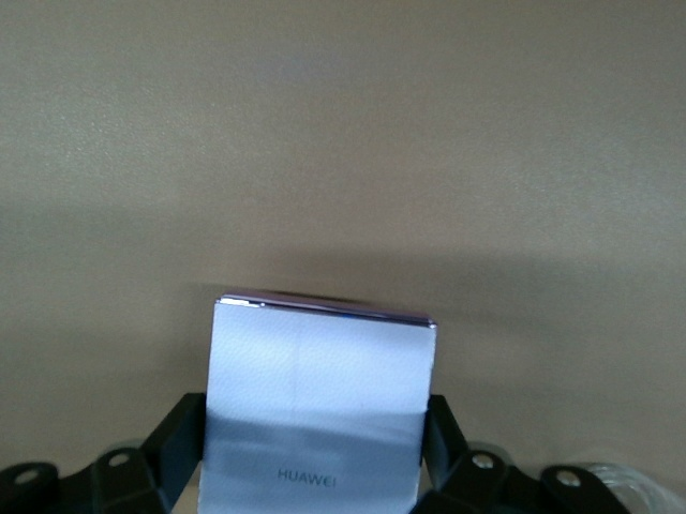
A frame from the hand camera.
distance pixel (437, 222) to the phone near (319, 398): 8.5 cm
distance pixel (29, 34) to pixel (637, 99): 24.1 cm
distance pixel (113, 395) to pixel (40, 376): 3.0 cm
distance pixel (550, 244) to pixel (389, 383): 9.7 cm
